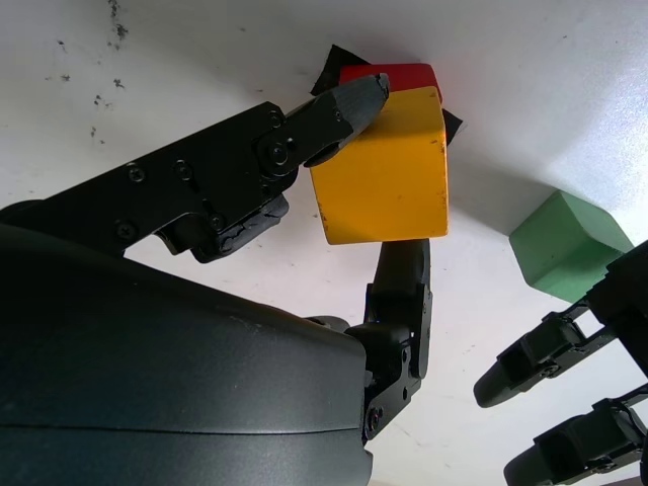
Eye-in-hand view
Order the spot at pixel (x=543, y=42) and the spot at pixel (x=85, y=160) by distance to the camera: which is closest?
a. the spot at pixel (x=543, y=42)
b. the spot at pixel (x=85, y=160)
a
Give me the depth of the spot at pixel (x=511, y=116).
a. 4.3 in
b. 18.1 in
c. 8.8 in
c
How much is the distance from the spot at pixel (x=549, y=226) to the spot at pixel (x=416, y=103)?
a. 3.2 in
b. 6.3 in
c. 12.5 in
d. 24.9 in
b
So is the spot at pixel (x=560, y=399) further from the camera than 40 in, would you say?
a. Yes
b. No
b
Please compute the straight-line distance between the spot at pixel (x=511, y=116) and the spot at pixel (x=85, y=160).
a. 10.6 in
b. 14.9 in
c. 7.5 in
a
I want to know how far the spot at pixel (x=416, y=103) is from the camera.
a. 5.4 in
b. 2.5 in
a
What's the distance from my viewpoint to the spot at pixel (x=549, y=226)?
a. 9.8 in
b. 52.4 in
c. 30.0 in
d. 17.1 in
a
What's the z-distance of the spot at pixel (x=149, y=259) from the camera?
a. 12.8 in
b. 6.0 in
a
